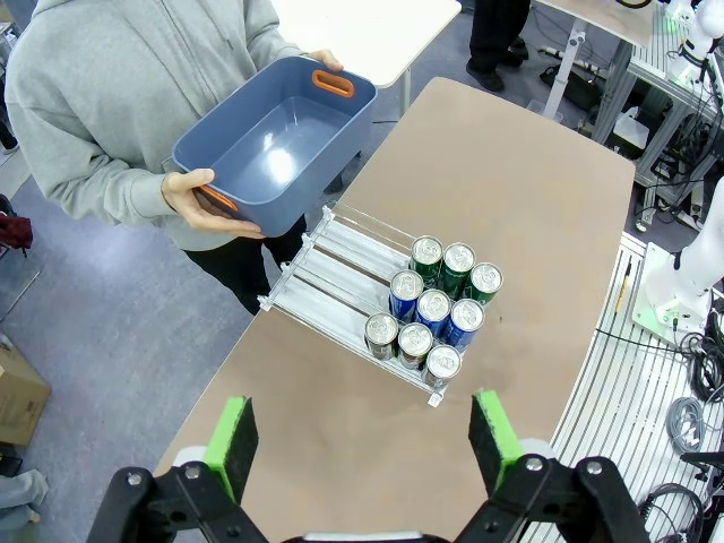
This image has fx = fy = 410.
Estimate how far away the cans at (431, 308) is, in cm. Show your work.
Physical size ≈ 5.6 cm
Edges: (418, 298), (447, 322)
Apparent size = √((447 - 418)² + (322 - 298)²) = 38 px
Depth = focal length · physical size / apparent size = 410 · 5.6 / 38 = 60.4 cm
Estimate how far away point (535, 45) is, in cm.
244.8
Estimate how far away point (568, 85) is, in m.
2.223
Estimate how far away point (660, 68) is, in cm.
125.1
